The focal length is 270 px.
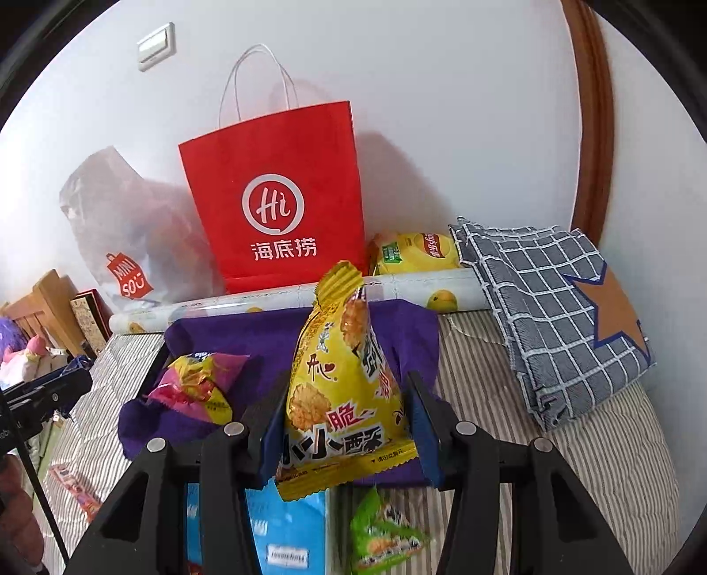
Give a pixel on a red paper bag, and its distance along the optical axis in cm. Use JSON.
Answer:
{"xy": [283, 199], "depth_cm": 31.2}

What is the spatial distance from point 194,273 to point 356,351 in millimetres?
397

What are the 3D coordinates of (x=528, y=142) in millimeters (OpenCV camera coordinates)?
(311, -286, 329)

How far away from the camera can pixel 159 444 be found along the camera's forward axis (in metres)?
0.06

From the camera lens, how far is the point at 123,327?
370 mm

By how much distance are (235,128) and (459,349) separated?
1.239ft

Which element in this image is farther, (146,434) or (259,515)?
(146,434)

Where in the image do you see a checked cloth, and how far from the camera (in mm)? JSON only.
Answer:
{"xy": [552, 309], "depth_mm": 274}

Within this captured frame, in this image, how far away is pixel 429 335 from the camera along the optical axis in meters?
0.30

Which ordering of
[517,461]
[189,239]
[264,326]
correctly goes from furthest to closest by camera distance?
[189,239] > [264,326] > [517,461]

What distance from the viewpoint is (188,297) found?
38.6 cm

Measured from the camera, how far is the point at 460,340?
318 mm

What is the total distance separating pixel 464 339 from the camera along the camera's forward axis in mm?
318

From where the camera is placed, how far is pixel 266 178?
0.29 meters

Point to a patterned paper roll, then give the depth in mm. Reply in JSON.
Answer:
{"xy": [397, 288], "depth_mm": 338}

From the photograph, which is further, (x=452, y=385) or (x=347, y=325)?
(x=452, y=385)

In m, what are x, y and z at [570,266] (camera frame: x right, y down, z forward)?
(0.343, -0.062, 0.314)

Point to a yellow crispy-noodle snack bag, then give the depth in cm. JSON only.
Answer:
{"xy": [345, 389], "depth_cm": 8.6}

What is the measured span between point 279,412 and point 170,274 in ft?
1.25

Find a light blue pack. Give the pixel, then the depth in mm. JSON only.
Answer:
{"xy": [287, 531], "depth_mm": 124}

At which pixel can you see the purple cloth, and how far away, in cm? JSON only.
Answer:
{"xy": [410, 335], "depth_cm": 29.3}

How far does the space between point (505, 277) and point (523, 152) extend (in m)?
0.27

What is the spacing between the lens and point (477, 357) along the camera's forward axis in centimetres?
29.2
